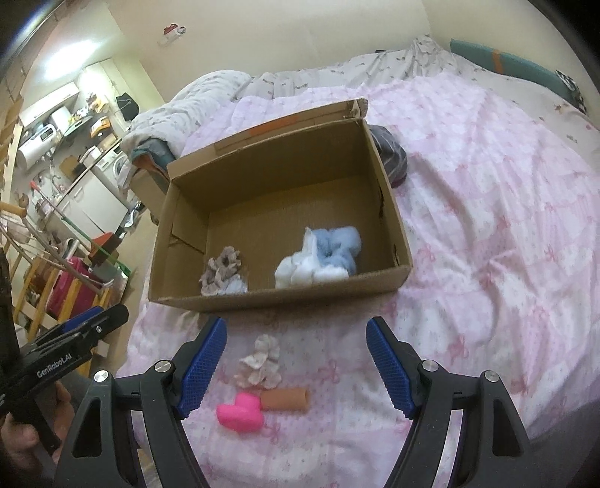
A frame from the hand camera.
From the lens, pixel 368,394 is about 17.7 cm away.
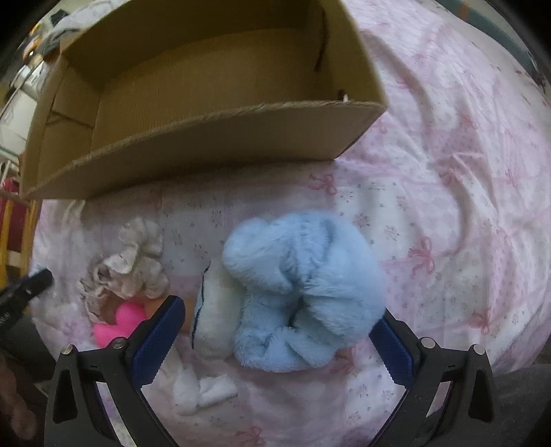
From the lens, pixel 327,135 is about 10.0 cm away.
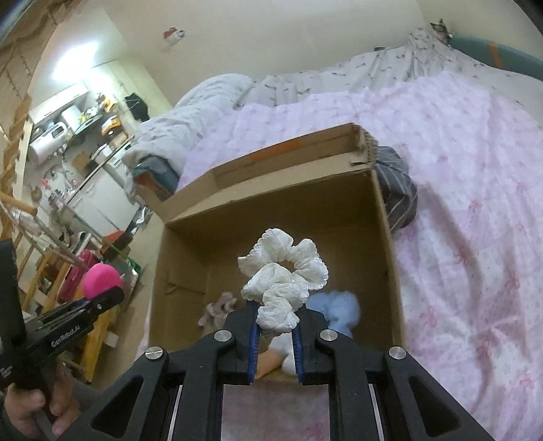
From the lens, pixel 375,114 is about 51.3 cm away.
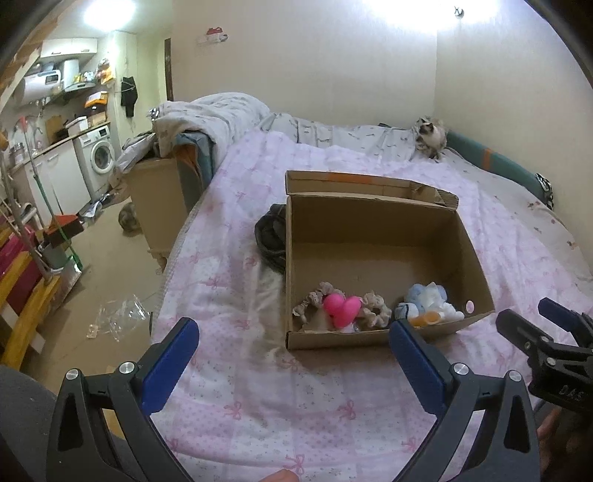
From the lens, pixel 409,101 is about 135.0 cm away.
